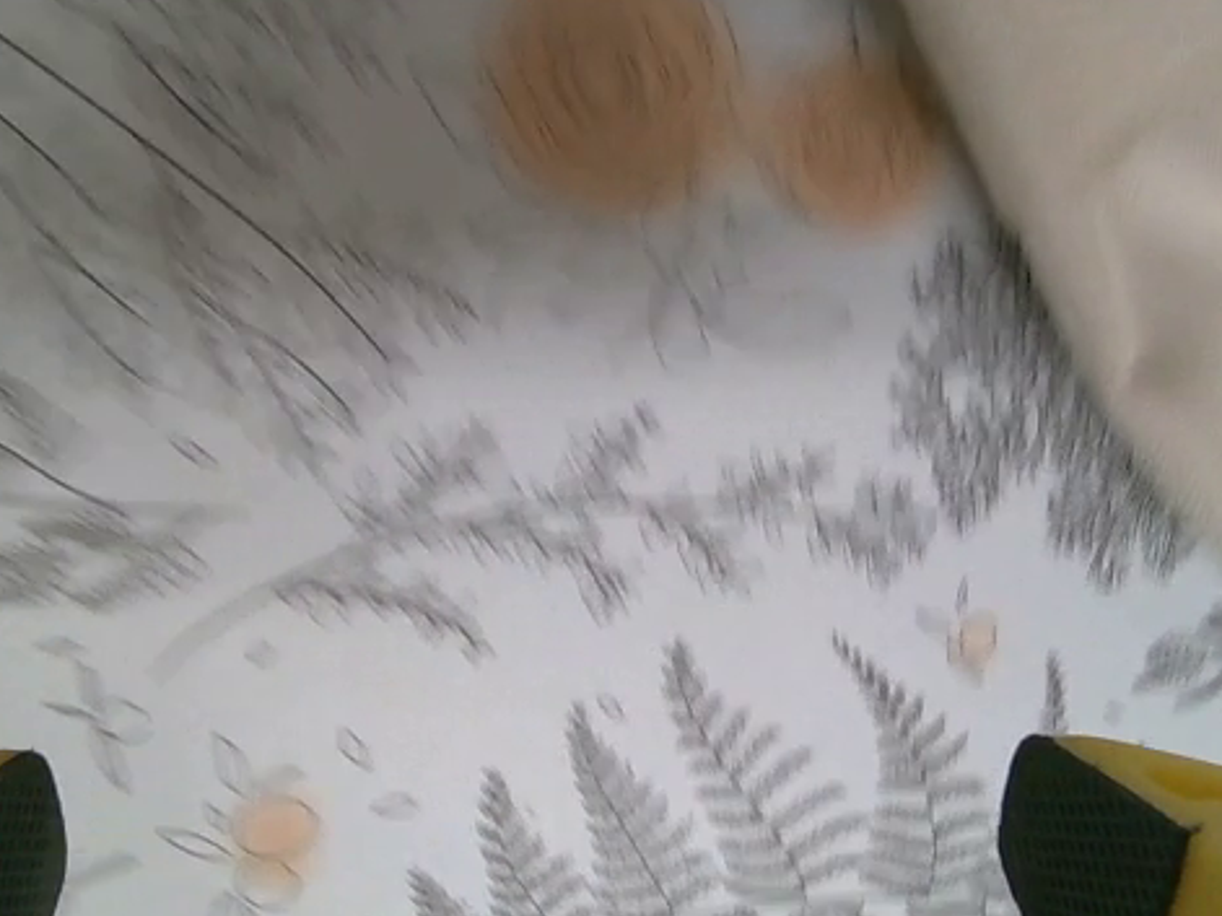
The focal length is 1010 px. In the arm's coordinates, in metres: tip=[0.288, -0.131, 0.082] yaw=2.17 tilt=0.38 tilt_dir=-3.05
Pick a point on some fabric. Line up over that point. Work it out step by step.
Fabric: pixel (527, 611)
Spot straight below the gripper: (442, 581)
Gap right in the image ≈ 0.014 m
Gap up in the image ≈ -0.006 m
Image right, in the arm's axes = (cos(yaw), sin(yaw)) = (cos(2.17), sin(2.17)) = (-0.564, 0.826)
Image up, in the arm's axes = (-sin(yaw), cos(yaw)) = (-0.826, -0.564)
Move = gap right × image right + gap up × image up = 0.014 × (-0.564, 0.826) + (-0.006) × (-0.826, -0.564) = (-0.003, 0.015) m
Goal = tip + move = (0.288, -0.131) + (-0.003, 0.015) = (0.285, -0.116) m
Length of the move = √((-0.003)² + 0.015²) = 0.015 m
Lined up before moving (within 0.02 m)? 0.015 < 0.02, so yes
